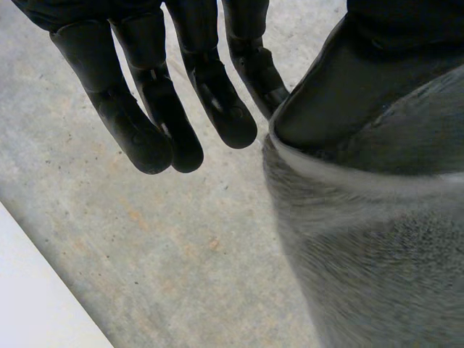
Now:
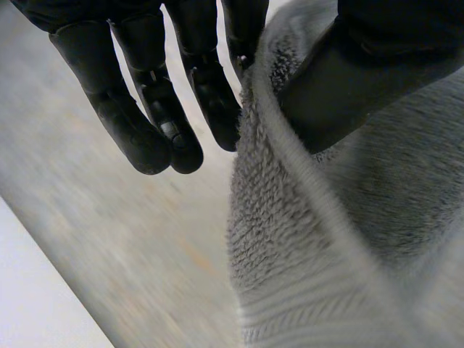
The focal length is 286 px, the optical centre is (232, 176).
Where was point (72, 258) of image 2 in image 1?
[13, 193]
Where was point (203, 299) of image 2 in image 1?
[127, 239]
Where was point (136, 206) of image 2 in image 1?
[78, 158]
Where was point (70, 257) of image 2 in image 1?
[12, 192]
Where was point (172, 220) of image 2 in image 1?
[109, 175]
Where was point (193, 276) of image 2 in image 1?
[121, 221]
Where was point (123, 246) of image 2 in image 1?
[63, 190]
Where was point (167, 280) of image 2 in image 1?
[100, 222]
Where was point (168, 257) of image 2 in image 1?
[102, 204]
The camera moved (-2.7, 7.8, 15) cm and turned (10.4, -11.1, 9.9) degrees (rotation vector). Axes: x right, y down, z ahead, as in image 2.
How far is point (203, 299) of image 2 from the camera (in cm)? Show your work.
Match in image 1: (127, 239)
Lens distortion: small
Without the rotation = (127, 239) rotated by (-10.4, 11.1, -9.9) degrees = (199, 305)
Parallax in y = 305 - 299 = 6 px, too small to triangulate
Depth ~ 52.2 cm
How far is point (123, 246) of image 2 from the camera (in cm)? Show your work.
Match in image 1: (63, 190)
Lens distortion: small
Without the rotation = (63, 190) rotated by (-10.4, 11.1, -9.9) degrees = (135, 262)
Parallax in y = 262 - 246 = 16 px
Pixels from centre = 262 - 176 = 86 px
Depth = (focal length * move down - pixels from centre * move ahead) / parallax = (286 * 7.8 - 86 * 15) / 16 = (2230.8 - 1290) / 16 = 940.8 / 16 = 58.8 cm
